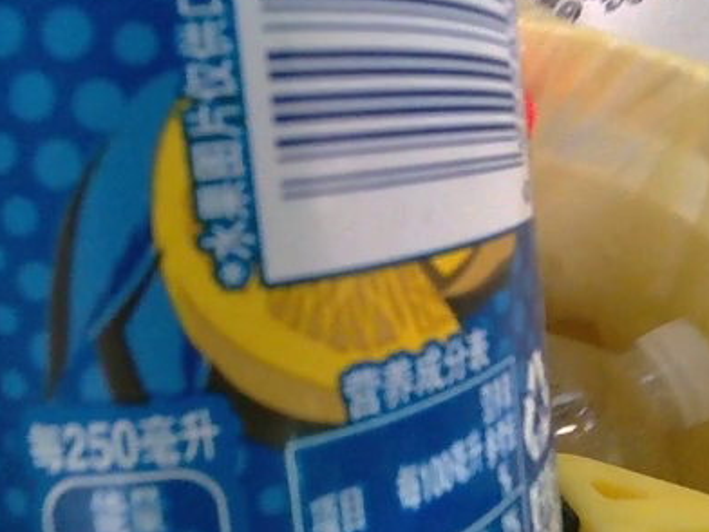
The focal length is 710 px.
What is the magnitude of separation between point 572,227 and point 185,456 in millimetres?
212

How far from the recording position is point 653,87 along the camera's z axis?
0.198 m

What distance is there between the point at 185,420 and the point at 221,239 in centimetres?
1.2

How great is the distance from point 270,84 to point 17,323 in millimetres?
24

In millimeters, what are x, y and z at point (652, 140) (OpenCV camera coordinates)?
(87, -37, 208)

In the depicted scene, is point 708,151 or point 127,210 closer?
point 127,210

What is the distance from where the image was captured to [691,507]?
0.076m

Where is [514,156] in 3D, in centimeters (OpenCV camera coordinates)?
(1.5, -1.0, 6.8)

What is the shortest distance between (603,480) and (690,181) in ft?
0.475

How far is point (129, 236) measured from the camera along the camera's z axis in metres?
0.047

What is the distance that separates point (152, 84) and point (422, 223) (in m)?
0.023

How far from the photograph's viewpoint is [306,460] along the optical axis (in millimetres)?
50

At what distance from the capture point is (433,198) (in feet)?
0.189

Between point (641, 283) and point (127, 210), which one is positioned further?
point (641, 283)

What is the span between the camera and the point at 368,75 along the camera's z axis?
54mm

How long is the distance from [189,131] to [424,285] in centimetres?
2.2

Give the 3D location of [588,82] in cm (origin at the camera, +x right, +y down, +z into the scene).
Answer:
(6.9, -5.4, 21.0)

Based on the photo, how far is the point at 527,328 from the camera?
67 mm

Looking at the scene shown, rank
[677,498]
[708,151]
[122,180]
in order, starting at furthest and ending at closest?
[708,151], [677,498], [122,180]

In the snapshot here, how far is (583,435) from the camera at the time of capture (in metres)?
0.220

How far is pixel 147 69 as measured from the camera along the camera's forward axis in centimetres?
4.7

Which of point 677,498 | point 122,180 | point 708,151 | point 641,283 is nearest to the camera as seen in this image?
point 122,180
